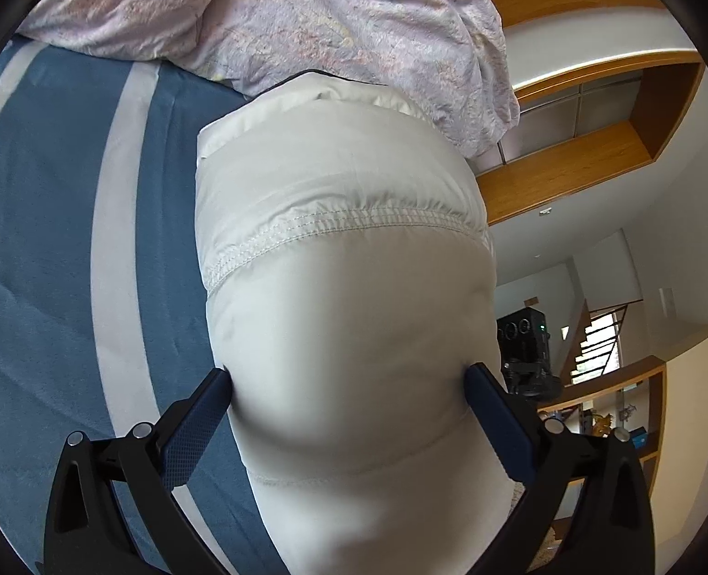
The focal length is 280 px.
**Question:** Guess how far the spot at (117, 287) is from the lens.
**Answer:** 11 centimetres

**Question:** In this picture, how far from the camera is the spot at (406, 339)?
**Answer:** 10 centimetres

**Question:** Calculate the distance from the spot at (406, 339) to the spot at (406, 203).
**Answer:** 5 centimetres

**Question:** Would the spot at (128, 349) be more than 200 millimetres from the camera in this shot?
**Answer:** nope

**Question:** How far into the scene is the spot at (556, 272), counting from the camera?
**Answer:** 323 centimetres

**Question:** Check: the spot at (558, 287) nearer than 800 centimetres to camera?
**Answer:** yep

